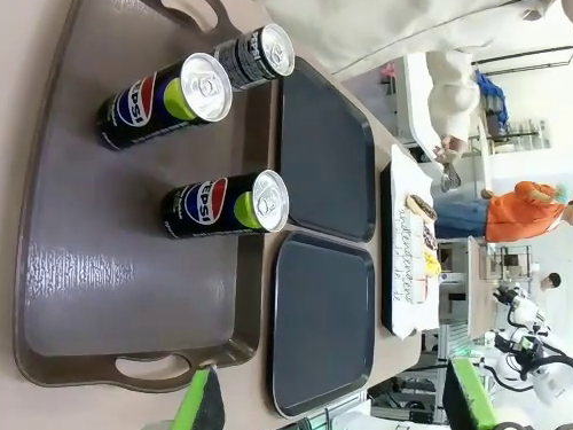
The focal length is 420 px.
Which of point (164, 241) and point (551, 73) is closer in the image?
point (164, 241)

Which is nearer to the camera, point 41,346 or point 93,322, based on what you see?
point 41,346

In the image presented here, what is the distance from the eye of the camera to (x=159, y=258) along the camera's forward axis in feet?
1.274

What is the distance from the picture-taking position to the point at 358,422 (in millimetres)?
1033

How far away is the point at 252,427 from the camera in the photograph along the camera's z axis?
1.566 ft

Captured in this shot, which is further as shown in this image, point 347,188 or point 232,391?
point 347,188

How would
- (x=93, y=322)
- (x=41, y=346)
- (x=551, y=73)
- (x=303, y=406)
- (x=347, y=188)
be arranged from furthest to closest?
(x=551, y=73), (x=347, y=188), (x=303, y=406), (x=93, y=322), (x=41, y=346)

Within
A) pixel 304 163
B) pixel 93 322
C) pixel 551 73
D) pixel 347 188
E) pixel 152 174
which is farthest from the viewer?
pixel 551 73

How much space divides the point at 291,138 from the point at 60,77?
1.177 ft

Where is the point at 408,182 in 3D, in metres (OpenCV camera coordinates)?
(0.288, -0.078, 0.955)

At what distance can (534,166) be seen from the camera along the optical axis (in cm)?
376.9

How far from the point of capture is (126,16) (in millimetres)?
366

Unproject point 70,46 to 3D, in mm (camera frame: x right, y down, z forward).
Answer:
(-191, -151, 314)

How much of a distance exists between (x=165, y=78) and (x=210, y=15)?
0.241 meters

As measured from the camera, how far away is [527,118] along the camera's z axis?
149.13 inches

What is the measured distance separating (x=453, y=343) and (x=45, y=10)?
3099mm

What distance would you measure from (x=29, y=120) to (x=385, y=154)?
79.5 centimetres

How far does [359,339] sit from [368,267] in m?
0.143

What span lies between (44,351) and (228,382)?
0.770 ft

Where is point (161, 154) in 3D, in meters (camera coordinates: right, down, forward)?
(-0.125, -0.061, 0.399)

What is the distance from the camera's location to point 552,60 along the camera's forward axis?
11.580 feet

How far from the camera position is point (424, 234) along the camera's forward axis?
991 mm

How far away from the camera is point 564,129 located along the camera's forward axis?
139.86 inches
